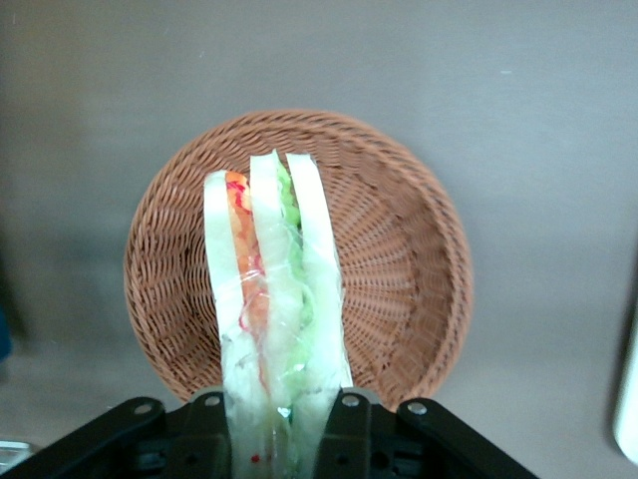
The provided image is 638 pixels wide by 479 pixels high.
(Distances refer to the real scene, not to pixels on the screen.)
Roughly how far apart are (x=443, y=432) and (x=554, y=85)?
334mm

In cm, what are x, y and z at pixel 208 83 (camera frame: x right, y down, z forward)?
(-10.3, -14.7, 35.2)

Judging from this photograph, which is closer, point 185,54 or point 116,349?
point 185,54

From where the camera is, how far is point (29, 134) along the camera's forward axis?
37.6cm

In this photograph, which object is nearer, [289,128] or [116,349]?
[289,128]

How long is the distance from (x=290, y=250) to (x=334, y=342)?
0.116 feet

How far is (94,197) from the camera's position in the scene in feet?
1.250

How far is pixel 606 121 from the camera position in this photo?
0.326 m

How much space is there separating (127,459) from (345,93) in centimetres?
31.5

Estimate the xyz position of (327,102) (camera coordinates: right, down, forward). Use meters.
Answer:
(0.005, -0.127, 0.345)

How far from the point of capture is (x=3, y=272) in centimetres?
40.5

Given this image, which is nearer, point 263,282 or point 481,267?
point 263,282

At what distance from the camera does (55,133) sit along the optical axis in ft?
1.225

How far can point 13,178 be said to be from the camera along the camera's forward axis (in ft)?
1.264

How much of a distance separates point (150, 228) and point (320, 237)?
0.238 meters

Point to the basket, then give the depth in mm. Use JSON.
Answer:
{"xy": [399, 269], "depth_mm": 352}

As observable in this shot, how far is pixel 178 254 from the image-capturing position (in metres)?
0.364

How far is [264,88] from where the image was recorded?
348 mm
